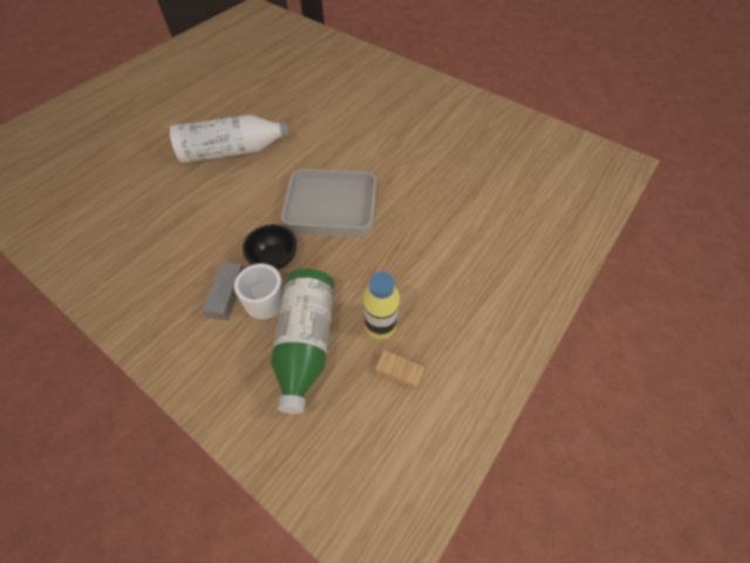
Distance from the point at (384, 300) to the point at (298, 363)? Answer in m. 0.124
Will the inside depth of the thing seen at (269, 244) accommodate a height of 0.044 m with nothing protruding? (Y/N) N
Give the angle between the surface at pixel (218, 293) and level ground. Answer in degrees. 0
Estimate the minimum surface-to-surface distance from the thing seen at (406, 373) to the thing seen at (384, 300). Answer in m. 0.021
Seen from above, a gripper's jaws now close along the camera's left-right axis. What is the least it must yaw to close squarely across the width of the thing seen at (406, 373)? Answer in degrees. 66
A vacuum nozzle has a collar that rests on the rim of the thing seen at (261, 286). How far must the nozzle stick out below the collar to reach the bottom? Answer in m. 0.039
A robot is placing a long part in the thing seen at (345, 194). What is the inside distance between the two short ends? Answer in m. 0.139
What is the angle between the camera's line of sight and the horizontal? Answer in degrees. 58
